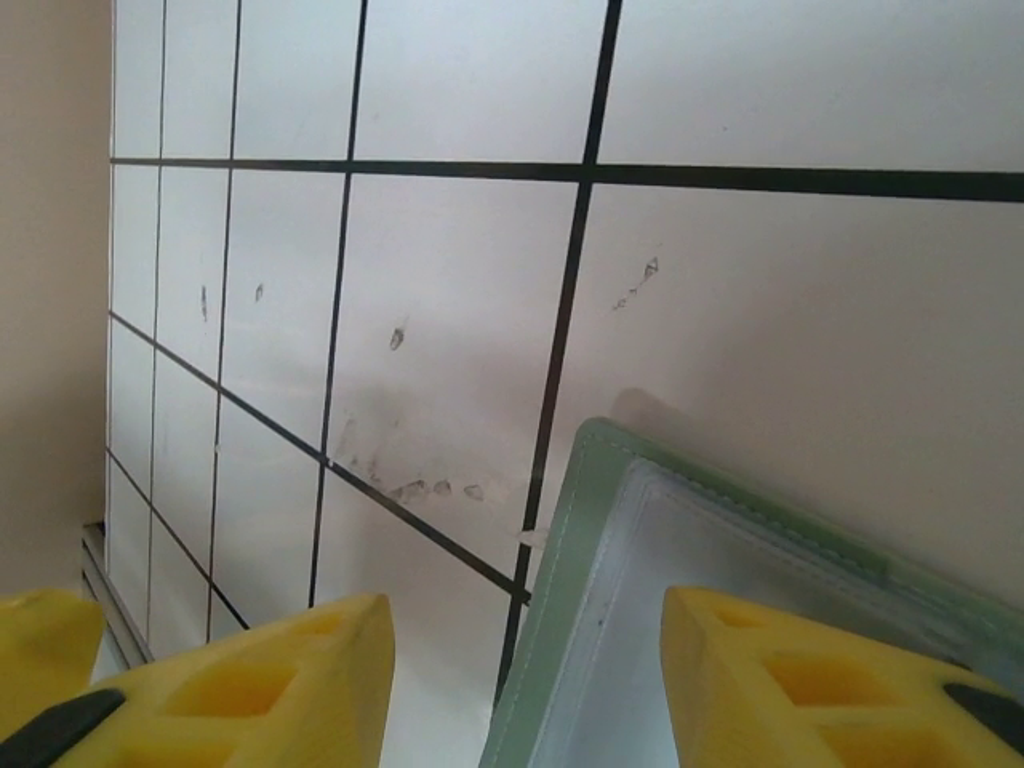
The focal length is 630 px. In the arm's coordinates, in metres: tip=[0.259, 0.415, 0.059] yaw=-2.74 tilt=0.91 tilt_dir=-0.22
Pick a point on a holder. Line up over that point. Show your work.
Holder: at (600, 624)
Going straight down, the gripper lands at: (670, 572)
Error right in the image ≈ -0.018 m
Error up in the image ≈ -0.015 m
Image right, in the arm's axes = (cos(yaw), sin(yaw)) = (cos(-2.74), sin(-2.74)) = (-0.920, -0.391)
Image up, in the arm's axes = (-sin(yaw), cos(yaw)) = (0.391, -0.920)
Move = error right × image right + error up × image up = -0.018 × (-0.920, -0.391) + (-0.015) × (0.391, -0.920) = (0.011, 0.021) m
New position = tip + move = (0.259, 0.415) + (0.011, 0.021) = (0.270, 0.436) m
Length of the move = √(0.011² + 0.021²) = 0.024 m
Lined up before moving (within 0.02 m)? 0.024 ≥ 0.02, so no
